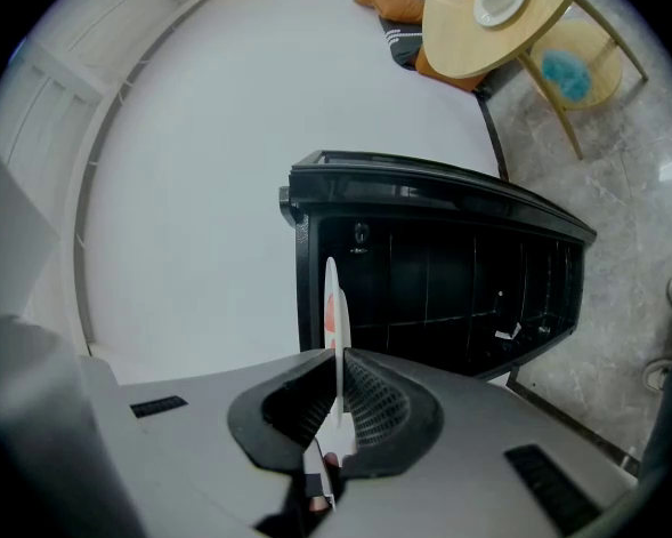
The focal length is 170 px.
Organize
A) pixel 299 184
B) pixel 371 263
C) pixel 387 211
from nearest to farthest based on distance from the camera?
1. pixel 299 184
2. pixel 387 211
3. pixel 371 263

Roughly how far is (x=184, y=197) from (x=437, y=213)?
0.904 metres

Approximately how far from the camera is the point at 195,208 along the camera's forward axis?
574 mm

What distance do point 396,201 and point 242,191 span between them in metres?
0.617

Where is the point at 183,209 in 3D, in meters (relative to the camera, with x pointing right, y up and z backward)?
(-0.653, 0.247, -0.570)

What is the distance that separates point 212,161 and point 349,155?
0.590m

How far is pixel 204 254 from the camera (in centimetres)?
58.9

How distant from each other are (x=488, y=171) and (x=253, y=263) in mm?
1169

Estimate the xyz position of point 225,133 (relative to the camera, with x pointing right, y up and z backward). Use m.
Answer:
(-0.492, 0.593, -0.558)

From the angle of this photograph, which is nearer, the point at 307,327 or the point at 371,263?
the point at 307,327

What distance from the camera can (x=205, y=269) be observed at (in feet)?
1.945

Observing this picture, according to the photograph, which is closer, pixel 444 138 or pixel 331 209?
pixel 331 209

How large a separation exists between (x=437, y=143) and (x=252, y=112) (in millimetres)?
844

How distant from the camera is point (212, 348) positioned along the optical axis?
24.06 inches

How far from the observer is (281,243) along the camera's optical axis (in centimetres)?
60.7

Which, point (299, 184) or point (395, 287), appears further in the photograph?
point (395, 287)

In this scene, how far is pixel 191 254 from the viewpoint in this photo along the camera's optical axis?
0.585 m

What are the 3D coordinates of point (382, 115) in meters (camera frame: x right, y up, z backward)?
(0.203, 0.668, -0.583)

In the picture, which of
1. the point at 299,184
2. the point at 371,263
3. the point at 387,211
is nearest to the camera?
the point at 299,184

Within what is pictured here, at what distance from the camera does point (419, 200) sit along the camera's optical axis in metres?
0.210

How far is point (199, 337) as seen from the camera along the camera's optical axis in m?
0.605

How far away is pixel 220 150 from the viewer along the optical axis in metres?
0.563

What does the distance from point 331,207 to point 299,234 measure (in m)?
0.060
